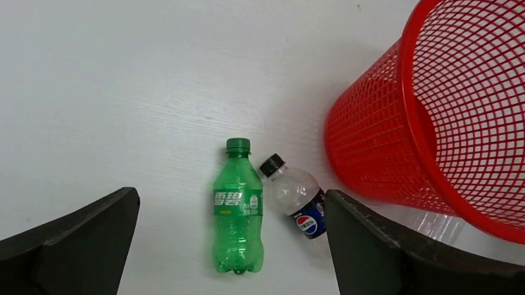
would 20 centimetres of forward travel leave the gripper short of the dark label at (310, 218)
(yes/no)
no
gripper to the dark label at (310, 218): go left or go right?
Should be right.
